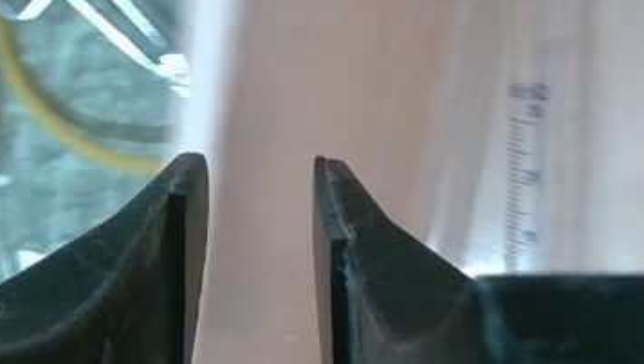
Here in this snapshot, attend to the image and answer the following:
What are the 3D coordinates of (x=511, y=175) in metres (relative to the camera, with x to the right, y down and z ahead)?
(0.067, -0.003, 0.284)

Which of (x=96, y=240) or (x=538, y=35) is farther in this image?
(x=538, y=35)

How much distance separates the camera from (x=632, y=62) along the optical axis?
10.09 inches

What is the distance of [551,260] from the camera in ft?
0.936

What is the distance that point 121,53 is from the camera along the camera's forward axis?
1.096 feet

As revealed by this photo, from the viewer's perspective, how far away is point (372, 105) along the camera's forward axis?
23.9 cm

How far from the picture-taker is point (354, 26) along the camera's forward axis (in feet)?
0.682

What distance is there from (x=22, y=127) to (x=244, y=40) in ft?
0.817

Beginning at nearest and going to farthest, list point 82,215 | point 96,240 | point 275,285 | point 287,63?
1. point 96,240
2. point 287,63
3. point 275,285
4. point 82,215

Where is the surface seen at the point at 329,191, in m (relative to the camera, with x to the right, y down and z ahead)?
(0.001, 0.001, 0.125)

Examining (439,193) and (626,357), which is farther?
(439,193)

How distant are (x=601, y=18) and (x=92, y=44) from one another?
21.1 centimetres

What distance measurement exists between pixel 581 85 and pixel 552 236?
0.055 metres

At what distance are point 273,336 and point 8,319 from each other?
0.134m

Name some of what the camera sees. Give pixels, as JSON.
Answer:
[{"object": "clear graduated tube", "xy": [533, 137]}]

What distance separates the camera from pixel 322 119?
0.665 ft

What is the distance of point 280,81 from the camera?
170 mm

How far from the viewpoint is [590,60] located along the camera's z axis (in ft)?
0.858
